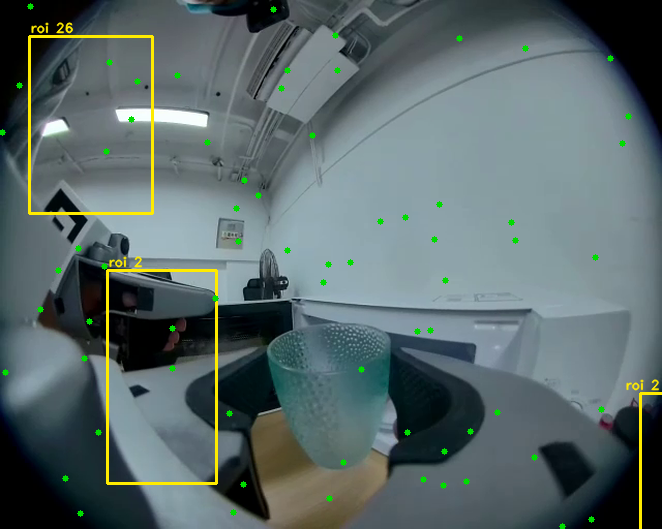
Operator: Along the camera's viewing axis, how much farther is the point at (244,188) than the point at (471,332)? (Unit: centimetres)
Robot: 241 cm
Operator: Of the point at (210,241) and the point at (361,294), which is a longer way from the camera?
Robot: the point at (210,241)
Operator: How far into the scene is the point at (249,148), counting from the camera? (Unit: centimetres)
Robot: 183 cm
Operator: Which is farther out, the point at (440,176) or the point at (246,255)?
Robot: the point at (246,255)
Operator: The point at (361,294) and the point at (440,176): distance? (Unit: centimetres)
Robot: 84 cm
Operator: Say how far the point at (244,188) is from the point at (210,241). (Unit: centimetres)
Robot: 116 cm
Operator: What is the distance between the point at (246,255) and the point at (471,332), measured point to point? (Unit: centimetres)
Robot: 289 cm
